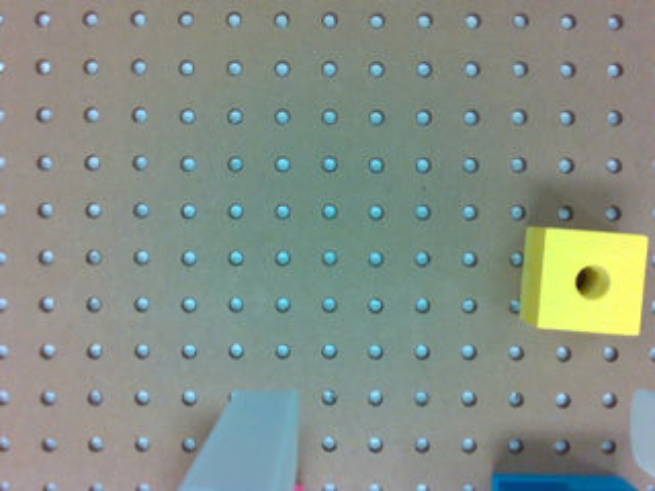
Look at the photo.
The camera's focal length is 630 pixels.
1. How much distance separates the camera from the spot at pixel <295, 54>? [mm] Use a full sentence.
The depth of the spot at pixel <295, 54> is 336 mm.
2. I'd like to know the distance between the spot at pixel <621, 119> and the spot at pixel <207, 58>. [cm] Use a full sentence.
The actual distance between the spot at pixel <621, 119> and the spot at pixel <207, 58> is close to 22.3 cm.
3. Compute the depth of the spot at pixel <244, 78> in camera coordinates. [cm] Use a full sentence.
The range from the camera to the spot at pixel <244, 78> is 33.6 cm.
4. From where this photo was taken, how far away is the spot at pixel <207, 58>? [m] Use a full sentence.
From the lens, the spot at pixel <207, 58> is about 0.336 m away.
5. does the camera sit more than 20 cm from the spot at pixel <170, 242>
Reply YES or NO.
YES
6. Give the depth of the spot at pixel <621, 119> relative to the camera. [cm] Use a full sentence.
Relative to the camera, the spot at pixel <621, 119> sits at a depth of 33.9 cm.
